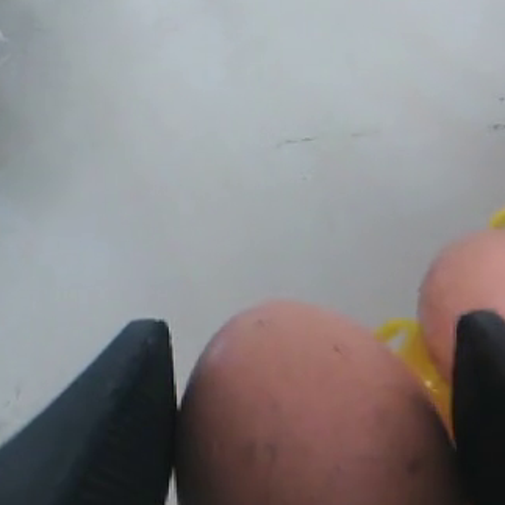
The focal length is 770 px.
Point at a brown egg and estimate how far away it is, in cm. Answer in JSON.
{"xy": [316, 454], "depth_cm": 9.8}
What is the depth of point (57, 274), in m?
0.461
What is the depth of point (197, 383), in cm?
11.3
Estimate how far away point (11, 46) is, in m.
0.916
